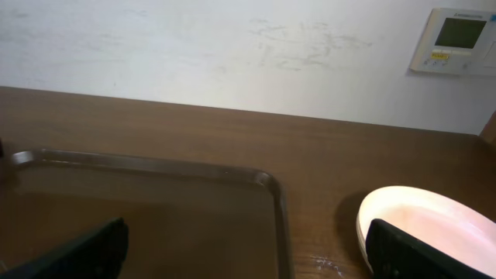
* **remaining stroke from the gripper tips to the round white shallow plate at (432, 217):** 0.187 m
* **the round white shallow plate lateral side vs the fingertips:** Right
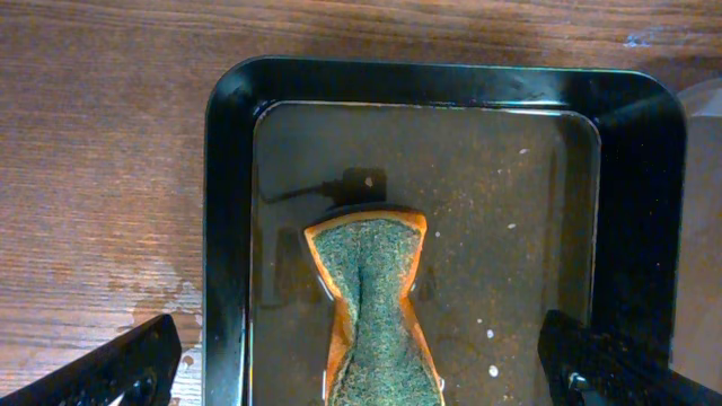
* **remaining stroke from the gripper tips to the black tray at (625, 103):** 0.092 m
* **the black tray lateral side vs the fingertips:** Right
